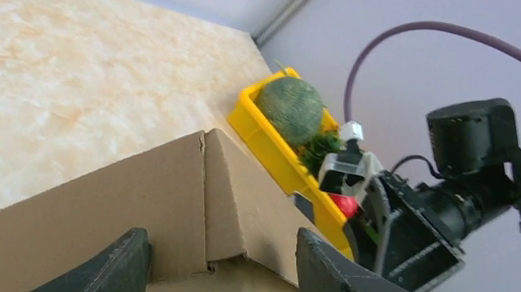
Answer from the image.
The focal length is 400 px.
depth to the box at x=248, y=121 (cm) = 64.4
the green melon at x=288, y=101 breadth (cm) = 11.4
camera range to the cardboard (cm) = 14.0
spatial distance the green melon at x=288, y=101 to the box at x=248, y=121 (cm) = 7.2
